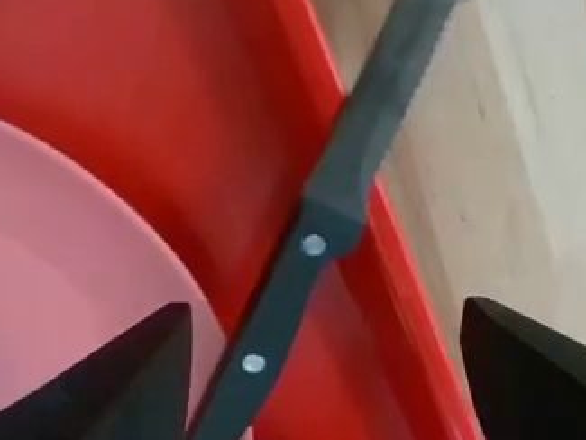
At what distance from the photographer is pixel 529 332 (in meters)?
0.089

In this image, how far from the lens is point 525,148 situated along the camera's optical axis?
186 millimetres

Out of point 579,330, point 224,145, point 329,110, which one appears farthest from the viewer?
point 579,330

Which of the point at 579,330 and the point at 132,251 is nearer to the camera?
the point at 132,251

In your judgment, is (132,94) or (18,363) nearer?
(132,94)

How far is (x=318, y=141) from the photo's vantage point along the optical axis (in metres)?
0.167

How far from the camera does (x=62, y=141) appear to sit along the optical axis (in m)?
0.179

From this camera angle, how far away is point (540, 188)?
0.624 feet

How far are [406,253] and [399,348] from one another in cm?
3.6

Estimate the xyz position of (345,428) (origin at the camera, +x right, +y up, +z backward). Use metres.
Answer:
(0.019, -0.077, -0.215)

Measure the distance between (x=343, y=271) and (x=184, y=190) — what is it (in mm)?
58

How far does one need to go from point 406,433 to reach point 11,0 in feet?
0.635

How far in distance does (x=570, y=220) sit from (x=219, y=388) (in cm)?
12.5

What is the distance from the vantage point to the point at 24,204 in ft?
0.572

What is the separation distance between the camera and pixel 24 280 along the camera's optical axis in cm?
18.7

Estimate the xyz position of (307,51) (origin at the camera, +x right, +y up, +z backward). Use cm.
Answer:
(0.4, 4.4, -15.4)

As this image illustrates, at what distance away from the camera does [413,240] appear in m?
0.195

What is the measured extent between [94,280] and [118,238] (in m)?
0.022

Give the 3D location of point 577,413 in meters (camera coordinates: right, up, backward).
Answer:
(0.034, -0.023, -0.071)

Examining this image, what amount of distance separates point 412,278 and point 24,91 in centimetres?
13.0

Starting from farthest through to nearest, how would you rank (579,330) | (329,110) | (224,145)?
(579,330)
(224,145)
(329,110)

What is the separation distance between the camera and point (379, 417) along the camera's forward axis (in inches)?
8.39
